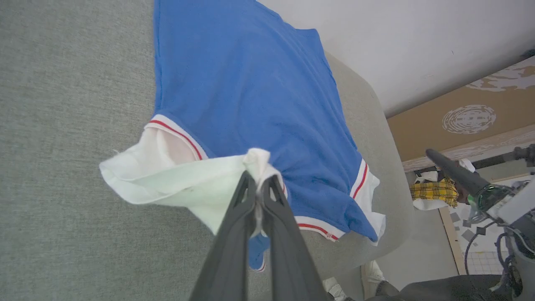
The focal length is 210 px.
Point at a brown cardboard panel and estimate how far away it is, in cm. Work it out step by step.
Position in the image: (459, 125)
Edges: (459, 88), (481, 139)
Size in pixels = sqrt((481 - 459)**2 + (139 - 88)**2) = 56 px
Actual size ~ 24.0 cm
Depth = focal length * actual size / size in pixels = 210 * 24.0 / 56 = 90.0 cm
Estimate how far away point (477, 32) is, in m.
0.677
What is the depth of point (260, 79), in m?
0.279
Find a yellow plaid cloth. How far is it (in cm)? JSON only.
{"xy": [435, 190], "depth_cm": 125.9}
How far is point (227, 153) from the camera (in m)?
0.203
